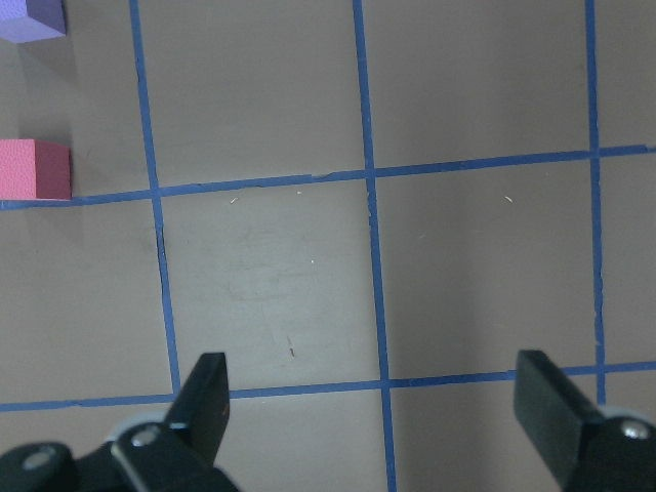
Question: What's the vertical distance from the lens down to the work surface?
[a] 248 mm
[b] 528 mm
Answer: [b]

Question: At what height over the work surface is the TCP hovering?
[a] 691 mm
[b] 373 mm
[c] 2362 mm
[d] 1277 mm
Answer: [b]

